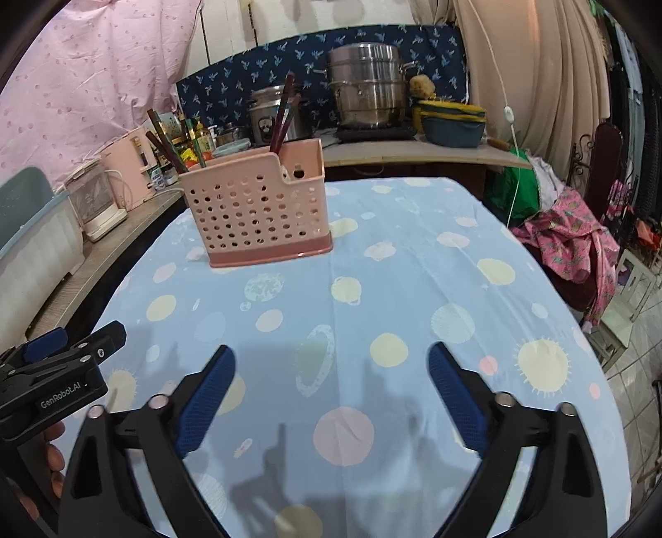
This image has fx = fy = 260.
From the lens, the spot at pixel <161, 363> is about 23.0 cm away.
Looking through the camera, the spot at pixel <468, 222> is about 37.1 cm away.
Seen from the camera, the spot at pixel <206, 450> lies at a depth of 16.0 cm.
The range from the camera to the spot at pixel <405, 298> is 26.6 cm.
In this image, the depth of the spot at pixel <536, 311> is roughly 22.1 cm.
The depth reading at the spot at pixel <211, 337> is 25.5 cm.
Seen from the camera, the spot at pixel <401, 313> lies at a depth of 25.2 cm.
